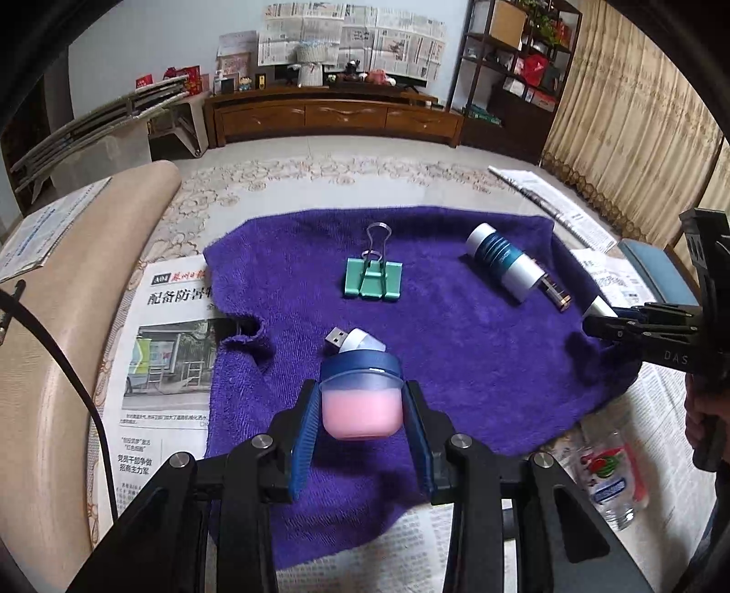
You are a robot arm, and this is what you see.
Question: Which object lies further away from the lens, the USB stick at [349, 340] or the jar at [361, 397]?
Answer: The USB stick.

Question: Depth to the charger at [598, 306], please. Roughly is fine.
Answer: Around 17 centimeters.

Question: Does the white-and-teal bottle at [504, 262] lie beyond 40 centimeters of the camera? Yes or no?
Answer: No.

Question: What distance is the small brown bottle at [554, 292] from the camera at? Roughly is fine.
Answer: Around 23 centimeters.

